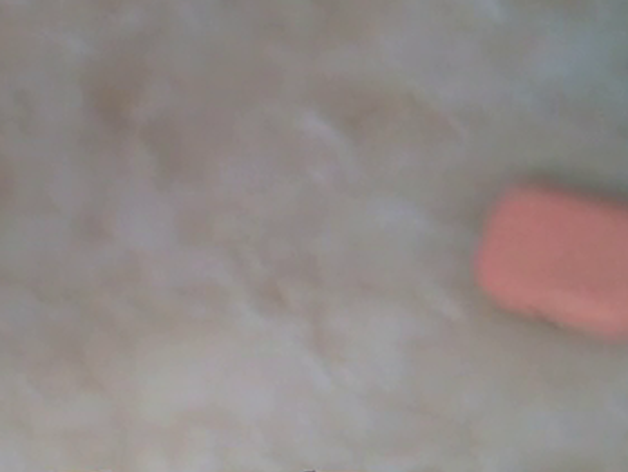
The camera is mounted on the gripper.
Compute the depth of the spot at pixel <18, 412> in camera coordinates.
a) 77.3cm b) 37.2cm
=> b
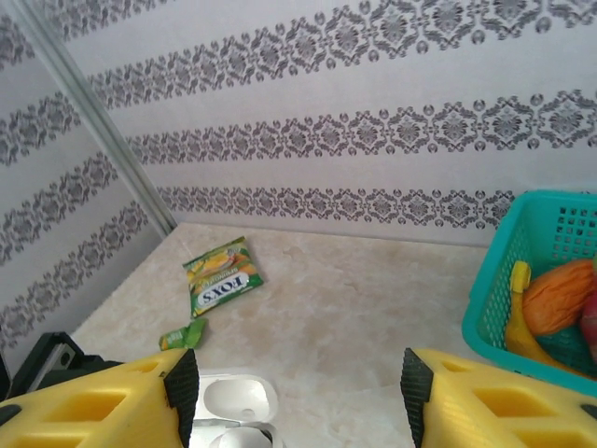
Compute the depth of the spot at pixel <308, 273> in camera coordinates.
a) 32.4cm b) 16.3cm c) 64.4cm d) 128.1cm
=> c
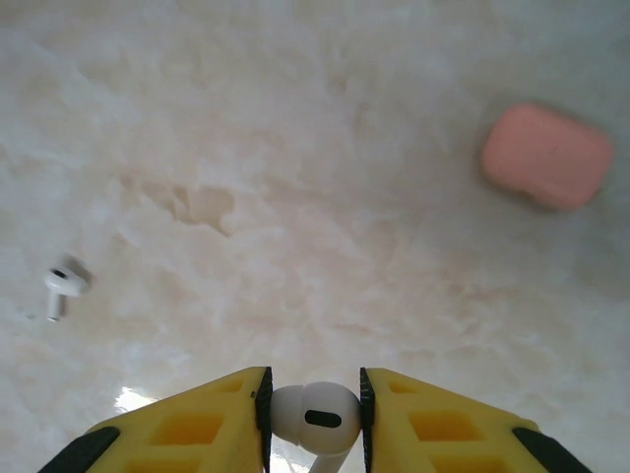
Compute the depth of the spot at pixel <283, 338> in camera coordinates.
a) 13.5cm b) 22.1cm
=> b
